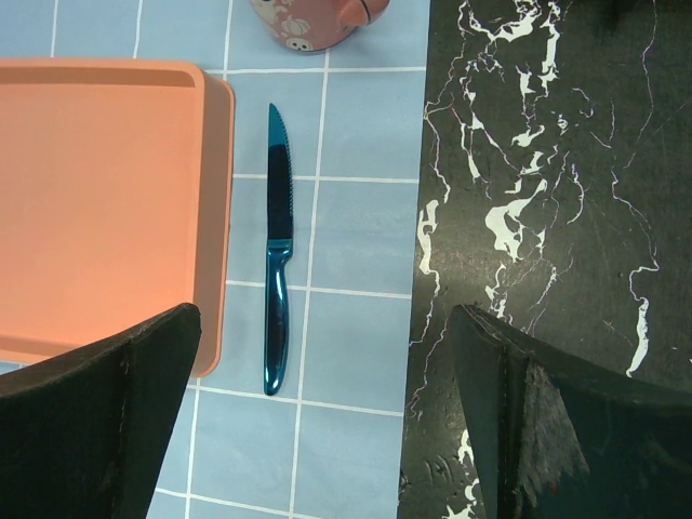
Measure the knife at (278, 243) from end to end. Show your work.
Actual size ≈ 20.4 cm
Opposite edges: (276, 393), (281, 118)
Apparent size = √((281 − 276)² + (393 − 118)²) = 275 px
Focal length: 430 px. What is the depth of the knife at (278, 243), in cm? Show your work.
Distance from the camera = focal length × actual size ÷ apparent size = 430 × 20.4 ÷ 275 = 31.9 cm
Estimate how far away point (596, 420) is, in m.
0.07
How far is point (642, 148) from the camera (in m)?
0.28
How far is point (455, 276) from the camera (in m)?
0.29
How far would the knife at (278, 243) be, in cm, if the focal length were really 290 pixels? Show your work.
Distance from the camera = focal length × actual size ÷ apparent size = 290 × 20.4 ÷ 275 = 21.5 cm
